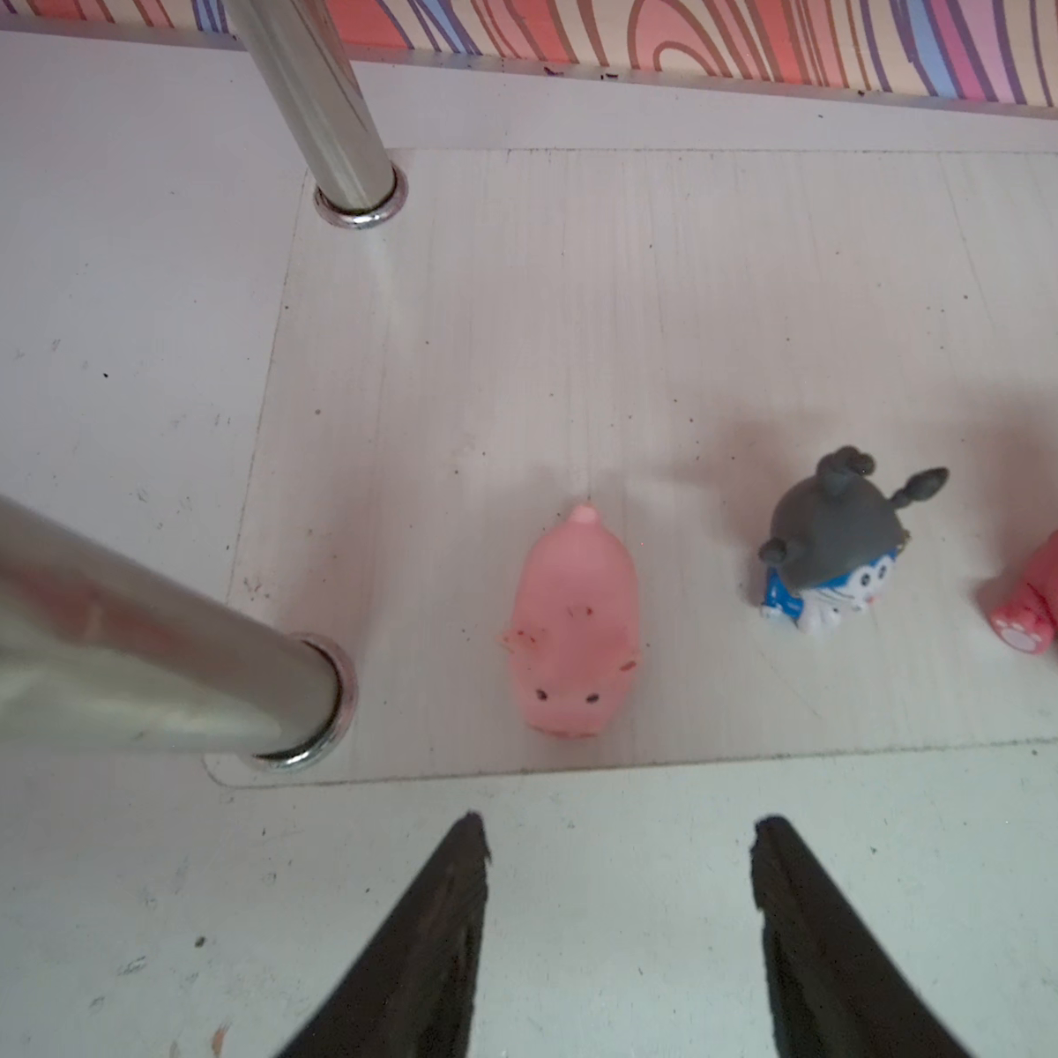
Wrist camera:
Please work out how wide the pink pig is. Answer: 3.0cm
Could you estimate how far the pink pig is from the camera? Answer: 13.4cm, roughly.
